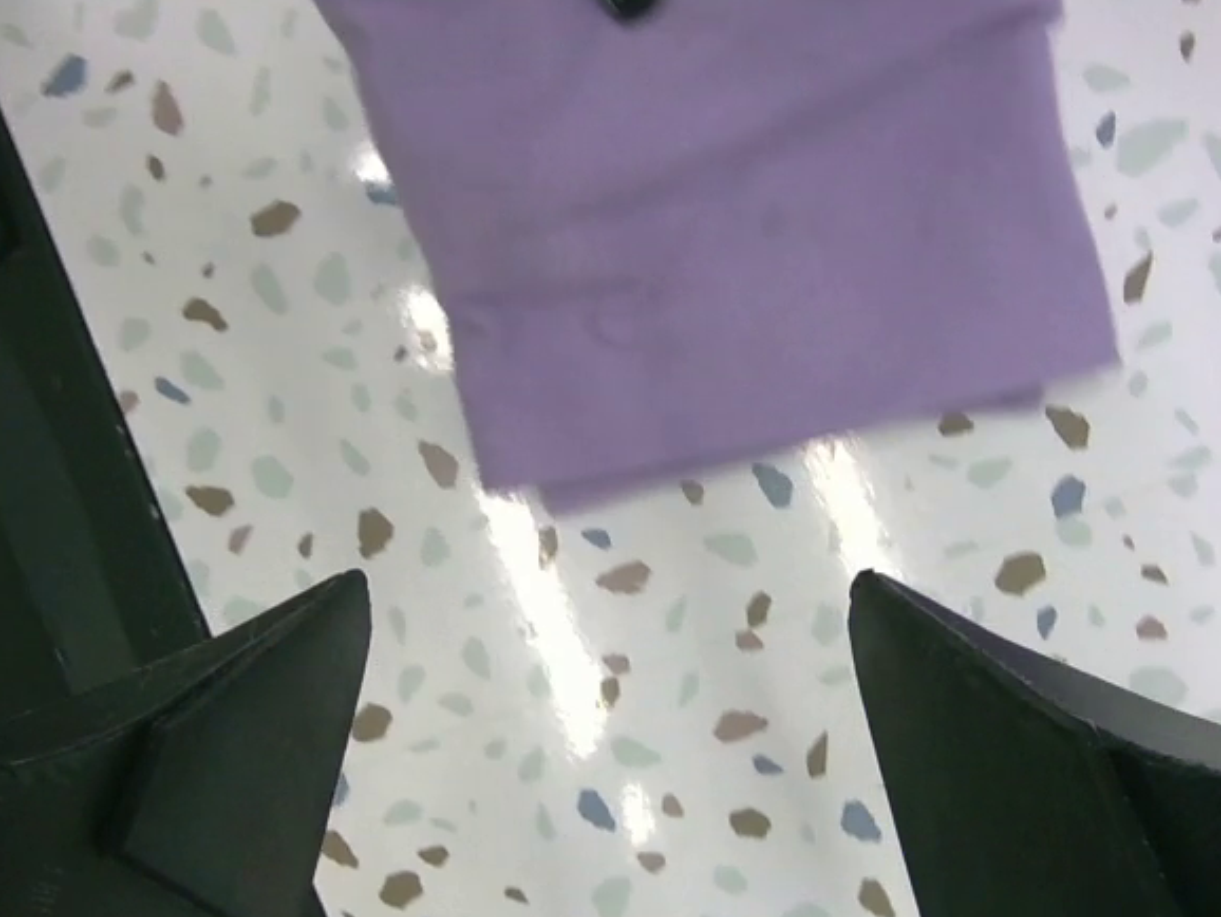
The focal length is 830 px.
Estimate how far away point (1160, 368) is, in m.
0.297
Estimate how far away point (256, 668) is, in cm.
10.3
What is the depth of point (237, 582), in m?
0.336
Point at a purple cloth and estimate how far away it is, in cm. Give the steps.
Location: (769, 216)
Edges: (421, 242), (1062, 139)
Size in pixels = sqrt((1062 - 421)^2 + (242 - 139)^2) = 649 px
Real size ≈ 23.1 cm
Distance = focal length * real size / size in pixels = 830 * 23.1 / 649 = 29.5 cm
